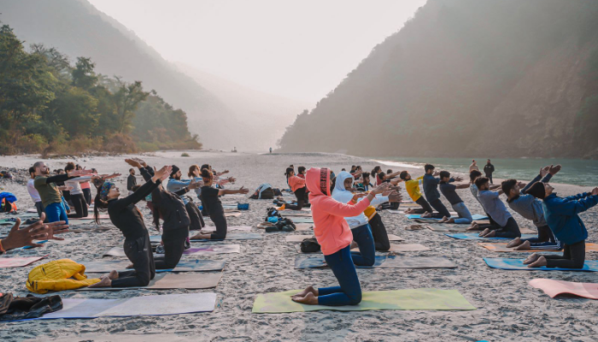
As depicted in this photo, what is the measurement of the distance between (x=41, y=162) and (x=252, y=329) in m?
7.29

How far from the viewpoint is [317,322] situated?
4.12 m

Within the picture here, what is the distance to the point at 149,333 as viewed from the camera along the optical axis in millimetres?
3867

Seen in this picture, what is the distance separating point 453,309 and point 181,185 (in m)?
6.44

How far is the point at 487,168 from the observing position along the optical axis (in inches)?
880

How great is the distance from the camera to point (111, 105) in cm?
5688

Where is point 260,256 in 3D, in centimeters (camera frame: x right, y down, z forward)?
(-76, 168, 705)

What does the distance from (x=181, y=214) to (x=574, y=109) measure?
76.6m

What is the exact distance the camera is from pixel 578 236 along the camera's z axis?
223 inches

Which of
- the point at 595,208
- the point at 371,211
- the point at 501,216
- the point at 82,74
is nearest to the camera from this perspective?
the point at 371,211

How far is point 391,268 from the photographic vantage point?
620 centimetres

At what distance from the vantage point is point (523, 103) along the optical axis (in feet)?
247

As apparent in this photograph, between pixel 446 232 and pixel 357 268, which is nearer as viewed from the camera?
pixel 357 268

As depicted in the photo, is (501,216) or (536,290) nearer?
(536,290)

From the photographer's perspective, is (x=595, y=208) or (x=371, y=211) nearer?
(x=371, y=211)

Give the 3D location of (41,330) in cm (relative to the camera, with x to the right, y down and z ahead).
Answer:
(-282, 174, 395)

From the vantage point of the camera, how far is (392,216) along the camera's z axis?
11758 mm

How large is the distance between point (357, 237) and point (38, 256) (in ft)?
20.3

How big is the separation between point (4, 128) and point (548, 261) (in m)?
39.5

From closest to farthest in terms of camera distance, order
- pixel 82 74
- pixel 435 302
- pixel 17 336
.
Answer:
pixel 17 336
pixel 435 302
pixel 82 74

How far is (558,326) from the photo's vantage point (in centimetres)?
391

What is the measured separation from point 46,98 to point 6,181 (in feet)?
68.2

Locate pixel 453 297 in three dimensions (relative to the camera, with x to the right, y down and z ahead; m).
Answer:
(2.04, 1.68, 4.78)
